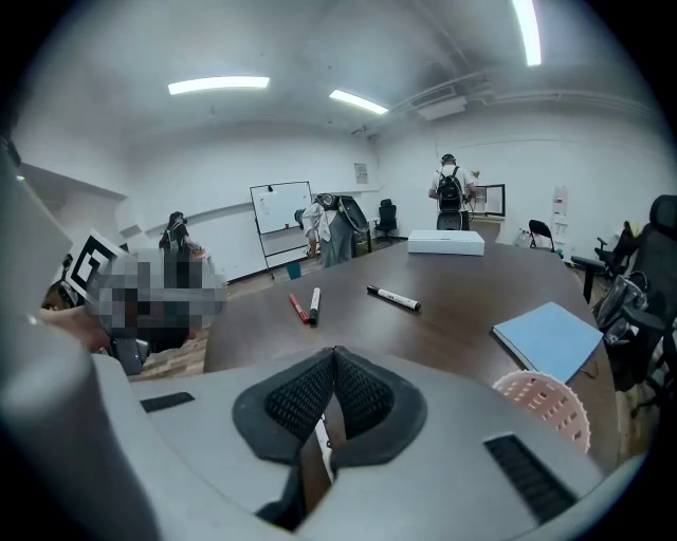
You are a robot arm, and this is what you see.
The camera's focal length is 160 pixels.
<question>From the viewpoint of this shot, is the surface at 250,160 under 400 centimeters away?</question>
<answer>Yep</answer>
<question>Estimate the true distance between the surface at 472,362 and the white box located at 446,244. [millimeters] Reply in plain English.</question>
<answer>The real-world distance between the surface at 472,362 and the white box located at 446,244 is approximately 550 millimeters.</answer>
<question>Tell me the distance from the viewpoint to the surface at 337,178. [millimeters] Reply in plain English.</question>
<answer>From where the picture was taken, the surface at 337,178 is about 3659 millimeters away.</answer>
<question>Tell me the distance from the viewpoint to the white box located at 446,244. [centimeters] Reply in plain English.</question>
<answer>The distance from the camera to the white box located at 446,244 is 58.5 centimeters.</answer>
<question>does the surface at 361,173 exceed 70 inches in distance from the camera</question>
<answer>Yep</answer>
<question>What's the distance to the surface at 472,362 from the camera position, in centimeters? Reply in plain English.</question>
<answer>In camera coordinates, the surface at 472,362 has a depth of 16.4 centimeters.</answer>
